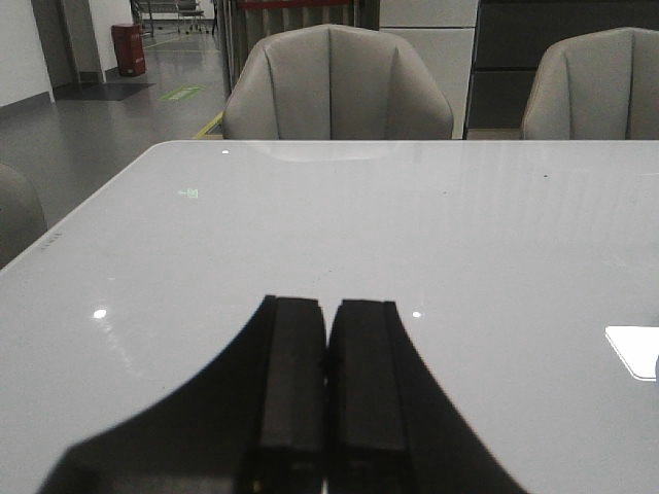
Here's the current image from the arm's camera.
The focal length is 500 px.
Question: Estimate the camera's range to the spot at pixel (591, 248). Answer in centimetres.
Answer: 52.2 centimeters.

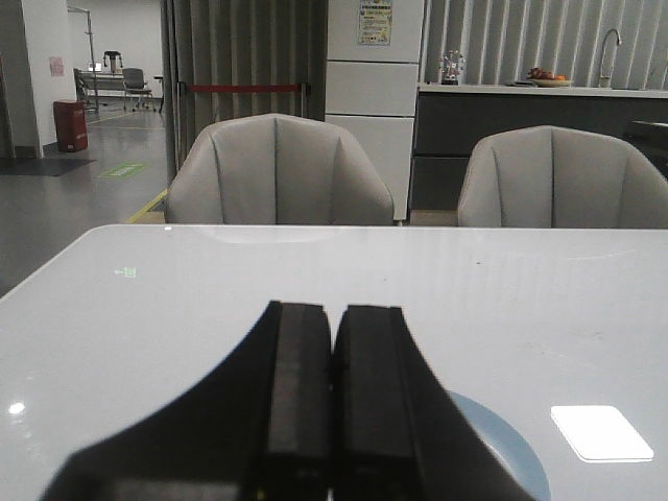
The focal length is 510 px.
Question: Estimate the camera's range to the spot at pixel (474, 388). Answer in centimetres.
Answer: 46.0 centimeters.

